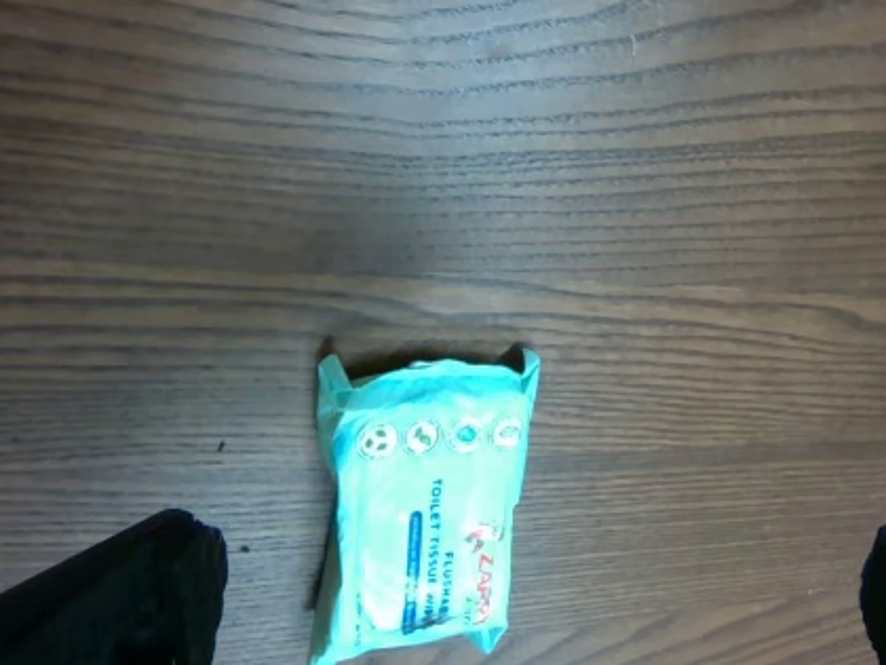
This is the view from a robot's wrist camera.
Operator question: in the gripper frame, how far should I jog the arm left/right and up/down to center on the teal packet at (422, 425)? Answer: The in-plane displacement from the gripper axis to the teal packet at (422, 425) amounts to 3.8 cm left and 6.4 cm down.
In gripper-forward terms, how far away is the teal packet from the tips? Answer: Counting only the direction the gripper points, the teal packet is ahead of the jaw tips by 12.0 cm.
